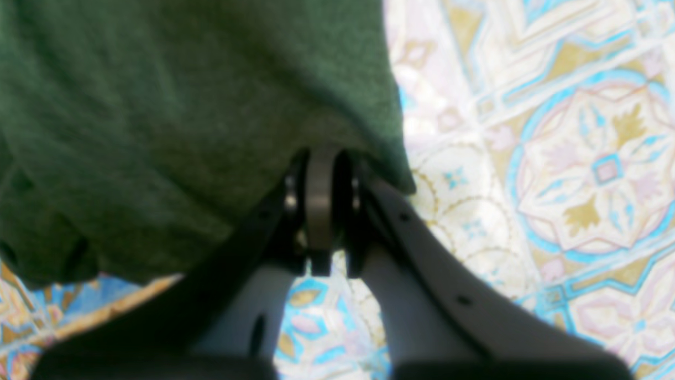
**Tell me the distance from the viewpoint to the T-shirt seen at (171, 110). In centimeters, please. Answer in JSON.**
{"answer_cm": 14.4}

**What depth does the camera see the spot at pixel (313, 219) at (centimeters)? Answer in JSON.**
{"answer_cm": 9.0}

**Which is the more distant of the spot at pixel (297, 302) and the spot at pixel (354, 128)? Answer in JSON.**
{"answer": "spot at pixel (297, 302)"}

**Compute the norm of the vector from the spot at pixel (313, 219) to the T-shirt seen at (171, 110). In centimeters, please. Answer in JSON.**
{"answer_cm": 10.2}

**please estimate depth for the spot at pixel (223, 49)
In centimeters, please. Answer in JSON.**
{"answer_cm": 13.7}

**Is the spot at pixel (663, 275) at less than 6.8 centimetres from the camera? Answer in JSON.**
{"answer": false}

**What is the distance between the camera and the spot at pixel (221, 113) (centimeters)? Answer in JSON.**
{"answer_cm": 14.1}

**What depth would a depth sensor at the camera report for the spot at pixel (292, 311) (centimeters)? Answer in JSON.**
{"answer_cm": 16.7}

